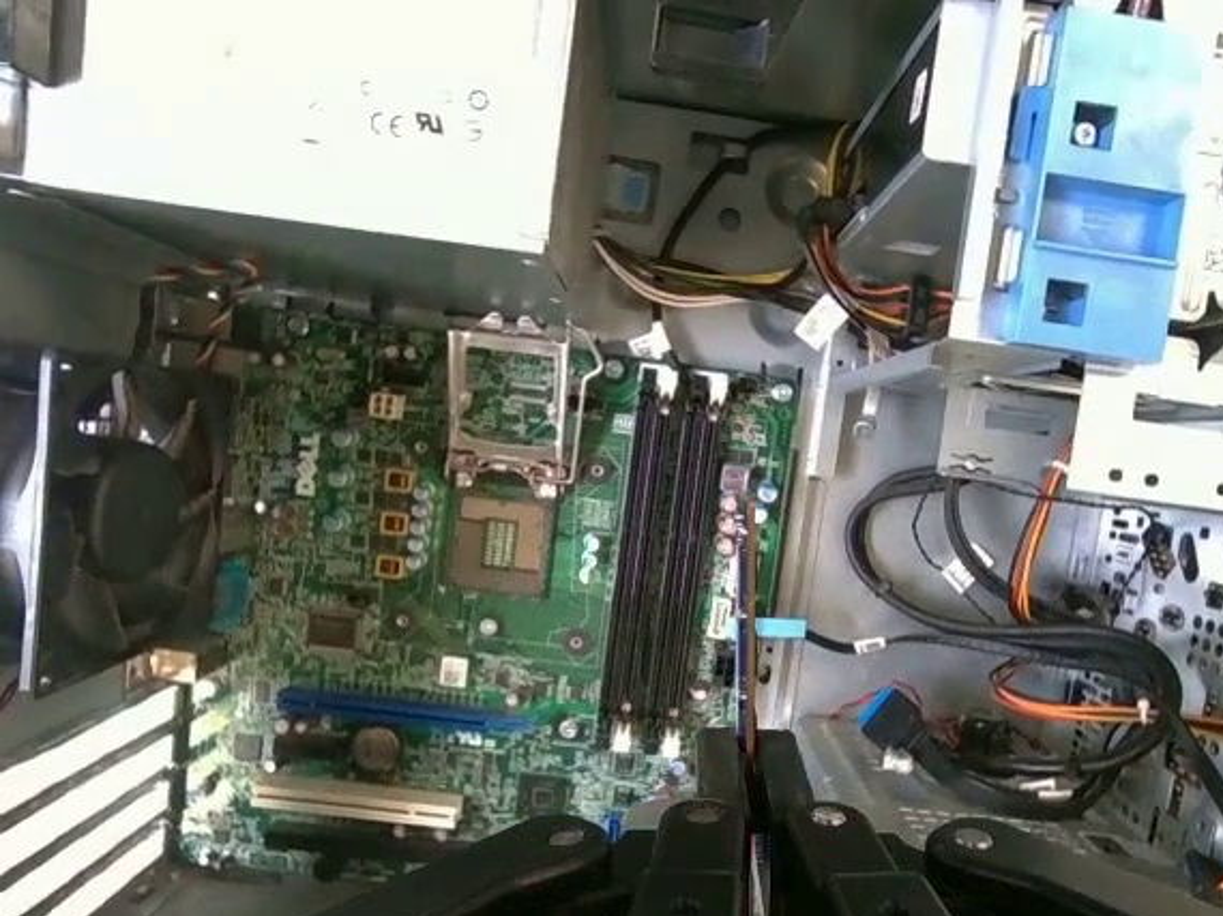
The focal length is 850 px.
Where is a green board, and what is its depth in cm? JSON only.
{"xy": [335, 623], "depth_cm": 36.0}
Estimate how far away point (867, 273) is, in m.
0.346
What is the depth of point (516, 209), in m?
0.212
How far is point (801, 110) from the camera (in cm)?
34.0
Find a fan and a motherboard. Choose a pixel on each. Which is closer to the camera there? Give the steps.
Fan: pixel (140, 440), depth ≈ 25.7 cm
Motherboard: pixel (483, 610), depth ≈ 36.5 cm
Comparison: 25.7 < 36.5
Answer: fan
